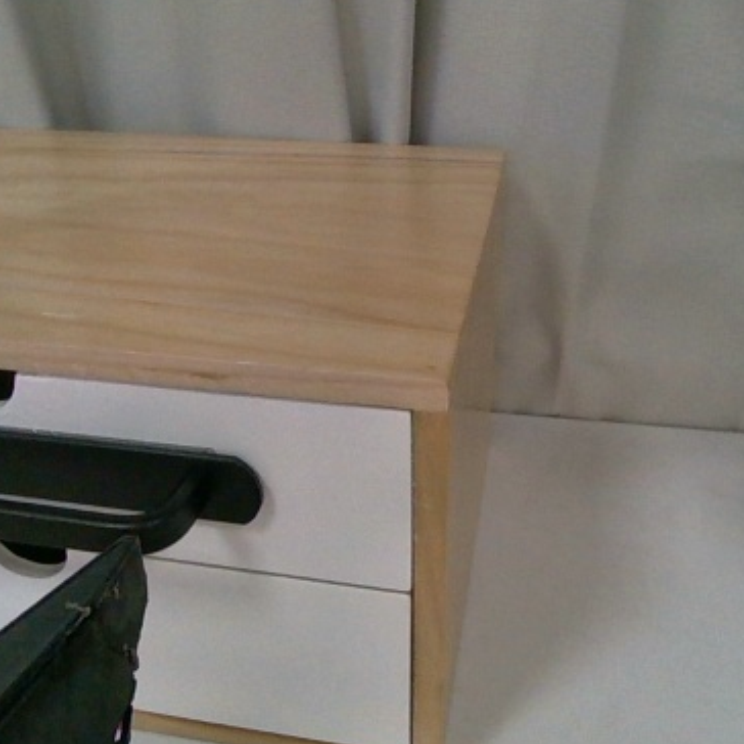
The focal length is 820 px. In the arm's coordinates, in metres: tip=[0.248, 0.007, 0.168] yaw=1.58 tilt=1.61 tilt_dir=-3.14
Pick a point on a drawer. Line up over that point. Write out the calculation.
Drawer: at (293, 454)
Spot straight below the gripper: below the picture
Error right in the picture ≈ -0.045 m
Error up in the picture ≈ 0.152 m
Picture right, in the arm's axes = (cos(yaw), sin(yaw)) = (cos(1.58), sin(1.58)) = (-0.009, 1.000)
Picture up, in the arm's axes = (-sin(yaw), cos(yaw)) = (-1.000, -0.009)
Move = error right · picture right + error up · picture up = -0.045 · (-0.009, 1.000) + 0.152 · (-1.000, -0.009) = (-0.152, -0.046) m
Goal = tip + move = (0.248, 0.007) + (-0.152, -0.046) = (0.096, -0.039) m
Length of the move = √((-0.152)² + (-0.046)²) = 0.159 m
Lined up before the move (within 0.02 m)? 0.159 ≥ 0.02, so no
